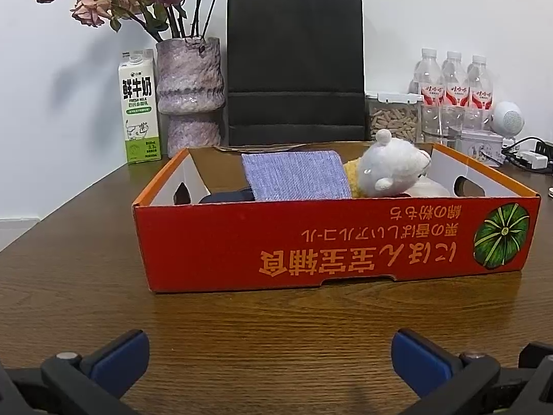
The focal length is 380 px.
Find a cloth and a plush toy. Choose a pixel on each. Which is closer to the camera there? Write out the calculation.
Cloth: at (278, 176), depth ≈ 34.7 cm
Plush toy: at (392, 164), depth ≈ 31.2 cm
Comparison: 31.2 < 34.7
Closer: plush toy
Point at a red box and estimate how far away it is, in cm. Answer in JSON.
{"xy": [275, 243], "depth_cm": 26.9}
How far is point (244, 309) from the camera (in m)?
0.270
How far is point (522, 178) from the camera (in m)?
0.599
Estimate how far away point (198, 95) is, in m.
0.676
